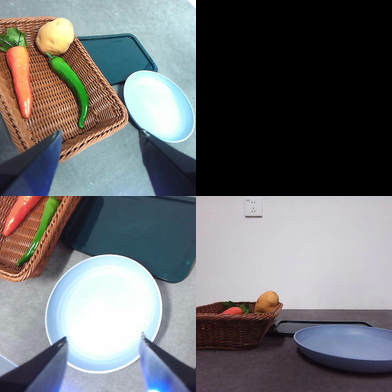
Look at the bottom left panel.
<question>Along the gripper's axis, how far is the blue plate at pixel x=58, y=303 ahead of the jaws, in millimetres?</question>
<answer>236 millimetres</answer>
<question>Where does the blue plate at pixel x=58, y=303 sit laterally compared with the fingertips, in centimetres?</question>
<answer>8.5 centimetres to the left</answer>
